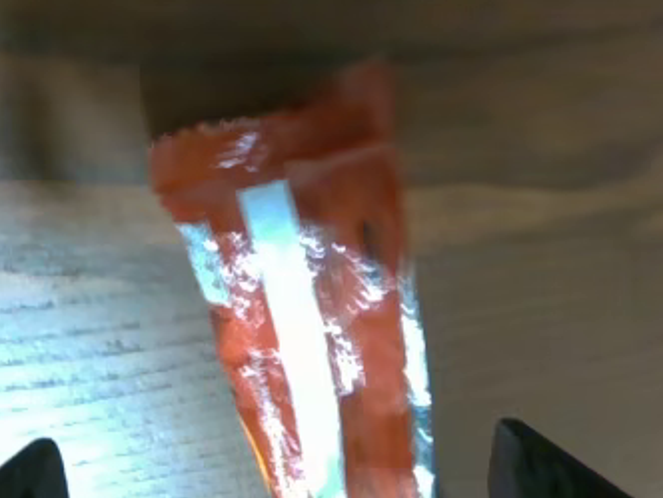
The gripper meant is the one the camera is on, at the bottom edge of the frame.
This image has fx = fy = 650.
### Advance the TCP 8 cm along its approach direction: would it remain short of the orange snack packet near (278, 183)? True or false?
False.

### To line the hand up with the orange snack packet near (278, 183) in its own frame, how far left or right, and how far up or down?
0.3 cm to the right, then 2.8 cm up.

